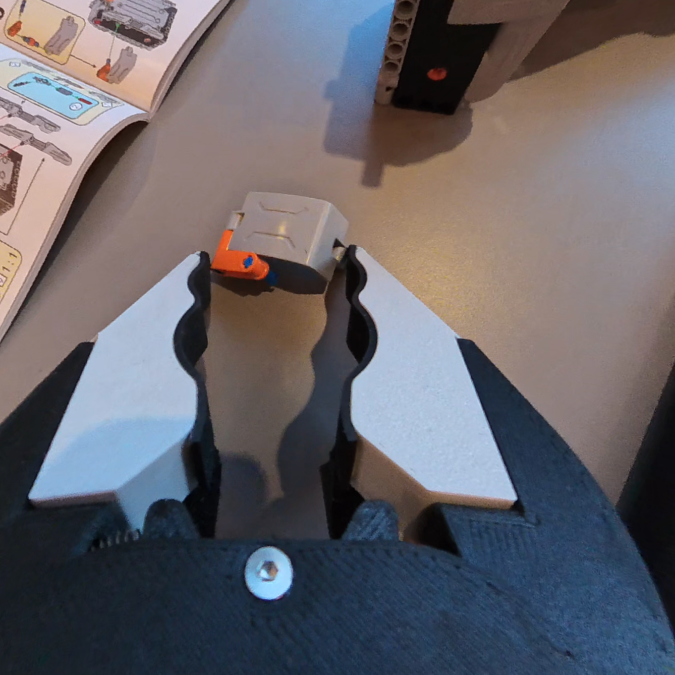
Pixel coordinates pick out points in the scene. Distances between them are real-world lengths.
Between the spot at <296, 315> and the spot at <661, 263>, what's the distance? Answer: It's about 13.1 centimeters.
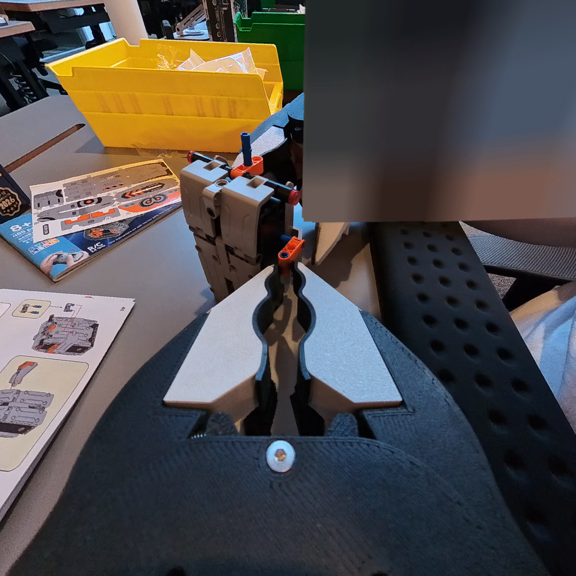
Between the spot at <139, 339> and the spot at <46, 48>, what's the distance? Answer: It's about 348.8 centimeters.
